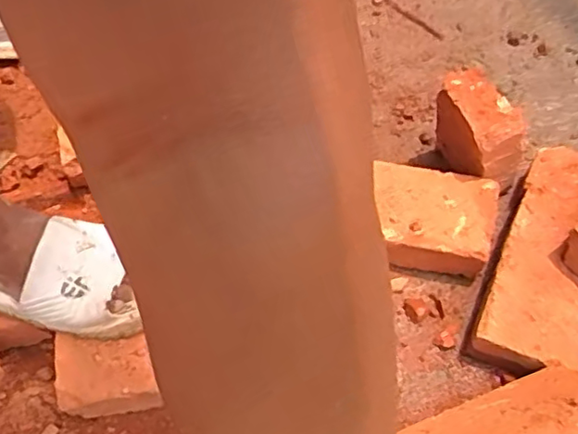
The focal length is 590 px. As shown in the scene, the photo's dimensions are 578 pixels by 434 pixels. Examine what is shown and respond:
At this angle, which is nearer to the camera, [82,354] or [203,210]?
[203,210]

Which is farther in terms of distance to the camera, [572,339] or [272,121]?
[572,339]

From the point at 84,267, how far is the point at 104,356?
3.48 inches

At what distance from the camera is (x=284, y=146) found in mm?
134

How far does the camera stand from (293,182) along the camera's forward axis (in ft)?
0.446

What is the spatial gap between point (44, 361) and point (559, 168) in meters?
0.618

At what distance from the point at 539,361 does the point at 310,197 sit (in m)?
0.490

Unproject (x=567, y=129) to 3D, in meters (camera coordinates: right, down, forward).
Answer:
(0.377, -0.117, 0.792)

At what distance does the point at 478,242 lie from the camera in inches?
24.55

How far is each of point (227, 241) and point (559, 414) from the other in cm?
41.0

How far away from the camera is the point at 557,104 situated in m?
0.808

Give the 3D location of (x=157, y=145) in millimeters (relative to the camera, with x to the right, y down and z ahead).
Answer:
(-30, -16, 137)

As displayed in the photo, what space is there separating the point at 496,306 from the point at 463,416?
11.9 centimetres

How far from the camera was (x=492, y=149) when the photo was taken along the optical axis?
62.1cm

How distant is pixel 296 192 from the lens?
0.137 meters

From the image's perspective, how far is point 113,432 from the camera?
0.574 m

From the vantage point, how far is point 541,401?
478 mm

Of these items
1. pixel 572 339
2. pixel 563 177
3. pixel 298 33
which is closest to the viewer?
pixel 298 33

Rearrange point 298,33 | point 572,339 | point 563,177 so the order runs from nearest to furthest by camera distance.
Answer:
point 298,33
point 572,339
point 563,177

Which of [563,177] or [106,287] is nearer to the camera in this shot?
[106,287]

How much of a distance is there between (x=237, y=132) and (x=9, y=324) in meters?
0.565

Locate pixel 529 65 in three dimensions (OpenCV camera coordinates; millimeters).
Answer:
(345, -215, 848)

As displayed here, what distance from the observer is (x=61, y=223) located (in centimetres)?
57.0
